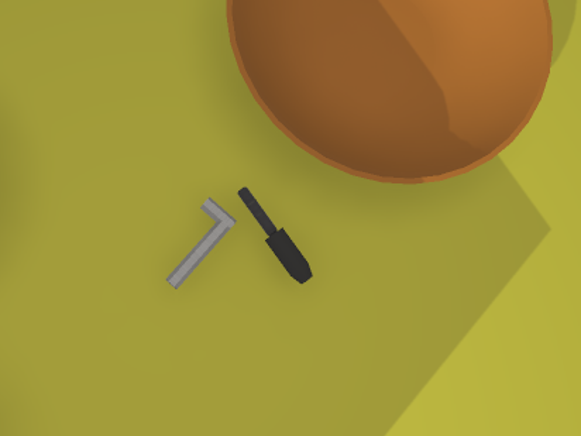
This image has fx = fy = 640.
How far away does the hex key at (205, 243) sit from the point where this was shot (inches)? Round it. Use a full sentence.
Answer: The distance from the camera to the hex key at (205, 243) comes out to 13 inches.
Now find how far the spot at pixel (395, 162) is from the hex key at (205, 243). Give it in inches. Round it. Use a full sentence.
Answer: The spot at pixel (395, 162) lies at a distance from the hex key at (205, 243) of about 4 inches.
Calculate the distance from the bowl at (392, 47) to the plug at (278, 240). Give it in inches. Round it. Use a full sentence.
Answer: As the crow flies, the bowl at (392, 47) to the plug at (278, 240) is 5 inches.
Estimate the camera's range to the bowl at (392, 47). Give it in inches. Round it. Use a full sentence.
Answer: Along the camera's viewing axis, the bowl at (392, 47) is 15 inches out.
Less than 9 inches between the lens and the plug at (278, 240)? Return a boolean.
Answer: False
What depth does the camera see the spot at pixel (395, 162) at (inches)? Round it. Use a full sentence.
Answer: Measured from the camera, the spot at pixel (395, 162) is 14 inches away.
